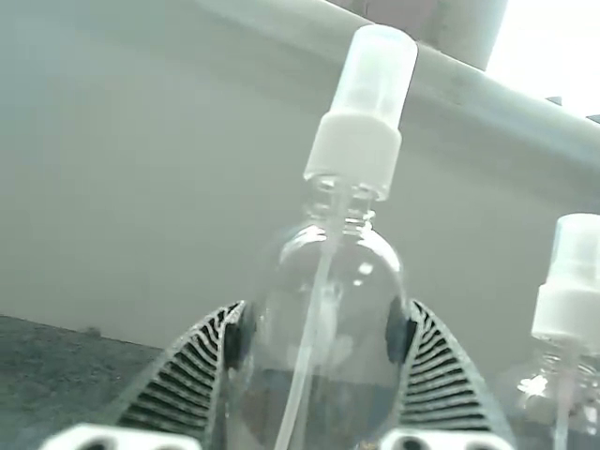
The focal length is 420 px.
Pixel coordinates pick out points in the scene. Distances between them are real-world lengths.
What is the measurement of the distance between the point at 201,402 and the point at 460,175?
44.9 centimetres

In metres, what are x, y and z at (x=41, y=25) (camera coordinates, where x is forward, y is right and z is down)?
(0.381, -0.244, -0.181)

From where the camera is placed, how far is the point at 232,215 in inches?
17.54

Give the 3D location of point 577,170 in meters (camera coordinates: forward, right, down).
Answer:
(0.505, 0.316, -0.066)

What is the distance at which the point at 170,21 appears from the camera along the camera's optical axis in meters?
0.399

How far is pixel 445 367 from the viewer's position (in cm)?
9.9

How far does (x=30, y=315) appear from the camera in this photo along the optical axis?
16.78 inches

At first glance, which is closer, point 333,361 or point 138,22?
point 333,361

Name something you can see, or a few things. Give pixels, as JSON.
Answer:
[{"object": "capped bottle", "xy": [329, 266]}]

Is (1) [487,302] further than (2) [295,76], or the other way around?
(1) [487,302]

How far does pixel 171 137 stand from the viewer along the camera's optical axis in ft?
1.382

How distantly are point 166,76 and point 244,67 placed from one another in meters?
0.075

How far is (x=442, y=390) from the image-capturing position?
0.309 feet

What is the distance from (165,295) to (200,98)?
0.206 m

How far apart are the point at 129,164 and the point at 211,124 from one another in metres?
0.089

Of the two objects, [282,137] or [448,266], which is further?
[448,266]

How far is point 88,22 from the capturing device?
0.388 metres

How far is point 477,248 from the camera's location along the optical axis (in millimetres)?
506
